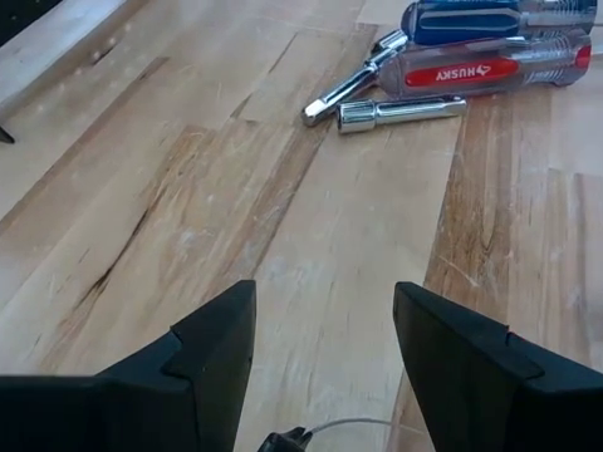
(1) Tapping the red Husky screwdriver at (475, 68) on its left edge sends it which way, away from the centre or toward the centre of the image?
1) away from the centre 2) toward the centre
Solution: 1
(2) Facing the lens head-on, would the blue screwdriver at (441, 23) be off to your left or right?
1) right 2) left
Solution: 2
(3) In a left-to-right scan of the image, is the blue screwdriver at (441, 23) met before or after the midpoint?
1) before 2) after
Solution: 2
